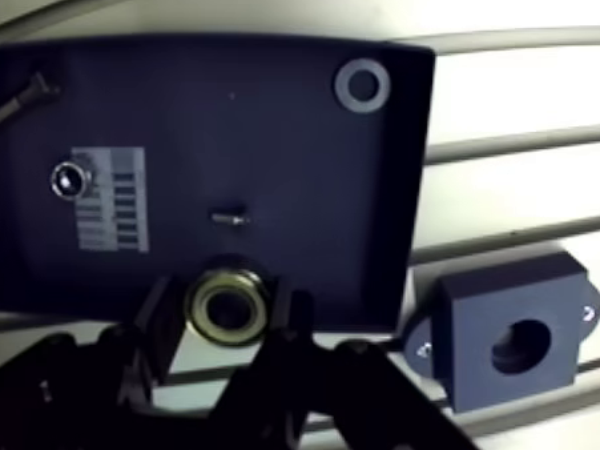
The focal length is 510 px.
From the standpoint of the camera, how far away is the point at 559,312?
9.10 inches

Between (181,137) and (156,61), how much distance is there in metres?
0.035

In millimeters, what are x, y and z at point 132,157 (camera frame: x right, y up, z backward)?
(-74, 30, -217)

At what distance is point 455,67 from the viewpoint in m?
0.212

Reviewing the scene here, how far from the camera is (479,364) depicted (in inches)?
9.48

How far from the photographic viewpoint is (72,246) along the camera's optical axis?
0.761 ft

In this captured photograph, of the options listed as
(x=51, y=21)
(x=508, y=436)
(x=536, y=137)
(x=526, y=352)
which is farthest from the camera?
(x=508, y=436)

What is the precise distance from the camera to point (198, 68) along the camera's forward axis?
205 millimetres

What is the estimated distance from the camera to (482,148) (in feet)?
0.760

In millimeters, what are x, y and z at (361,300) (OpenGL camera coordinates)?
(29, -36, -242)

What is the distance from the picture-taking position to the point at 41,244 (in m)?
0.231

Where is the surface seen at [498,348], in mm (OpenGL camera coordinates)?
(108, -66, -257)

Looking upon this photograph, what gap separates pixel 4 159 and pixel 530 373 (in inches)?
11.38

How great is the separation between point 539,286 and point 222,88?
0.565 feet

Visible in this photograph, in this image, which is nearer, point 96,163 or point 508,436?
point 96,163

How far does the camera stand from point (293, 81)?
20.8cm

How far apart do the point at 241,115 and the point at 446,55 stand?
0.093 meters

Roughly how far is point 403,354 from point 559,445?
0.151 meters

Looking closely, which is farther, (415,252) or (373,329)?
(415,252)

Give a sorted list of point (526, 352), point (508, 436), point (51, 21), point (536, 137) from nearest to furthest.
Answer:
point (51, 21) < point (536, 137) < point (526, 352) < point (508, 436)

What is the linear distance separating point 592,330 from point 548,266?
61 mm

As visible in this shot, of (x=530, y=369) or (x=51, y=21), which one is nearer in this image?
(x=51, y=21)

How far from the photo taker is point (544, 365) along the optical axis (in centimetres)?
24.3
